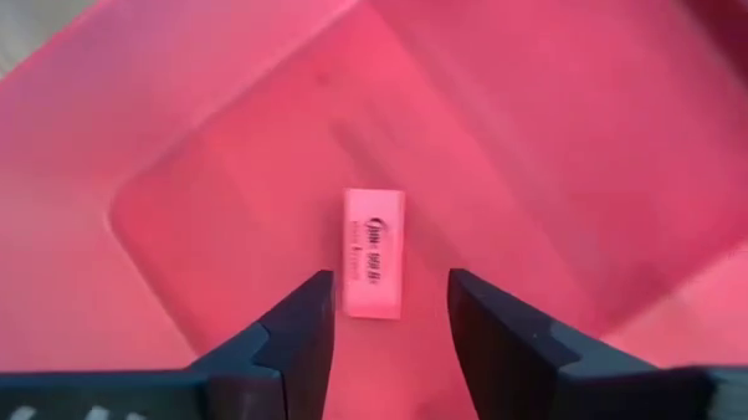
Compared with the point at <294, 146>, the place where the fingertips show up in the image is lower.
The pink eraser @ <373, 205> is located 5.1 cm from the end effector's fingertips.
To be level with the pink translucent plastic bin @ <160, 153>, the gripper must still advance 7.1 cm.
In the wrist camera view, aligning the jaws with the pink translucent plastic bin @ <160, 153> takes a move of 9.4 cm left and 2.2 cm up.
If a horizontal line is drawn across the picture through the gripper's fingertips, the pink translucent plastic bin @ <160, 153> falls above it.
